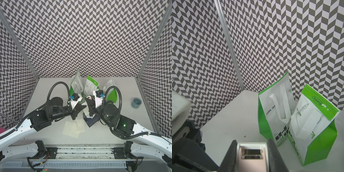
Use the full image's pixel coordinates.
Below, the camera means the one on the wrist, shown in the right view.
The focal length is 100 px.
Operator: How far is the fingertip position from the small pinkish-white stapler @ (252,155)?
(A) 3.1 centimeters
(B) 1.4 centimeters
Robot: (B) 1.4 centimeters
